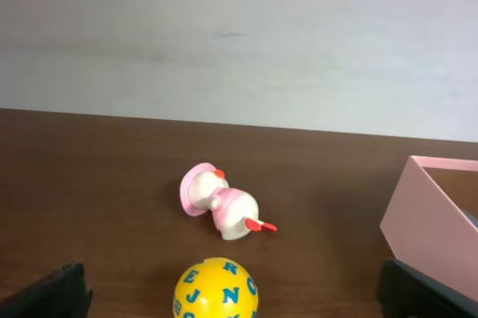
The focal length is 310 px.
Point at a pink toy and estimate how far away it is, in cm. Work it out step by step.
Location: (208, 193)
Opposite edges: (185, 176), (249, 230)
Span in pixels = sqrt((249 - 185)**2 + (230 - 176)**2) = 84 px
True span ~ 9.9 cm
Distance from the camera = focal length * true span / span in pixels = 310 * 9.9 / 84 = 36.5 cm
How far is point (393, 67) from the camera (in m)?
0.562
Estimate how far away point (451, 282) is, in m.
0.250
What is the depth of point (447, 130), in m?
0.626
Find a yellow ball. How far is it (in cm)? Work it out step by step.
Location: (215, 295)
Opposite edges: (174, 297), (257, 297)
Span in pixels = 257 - 174 = 83 px
True span ~ 6.5 cm
Distance from the camera = focal length * true span / span in pixels = 310 * 6.5 / 83 = 24.3 cm
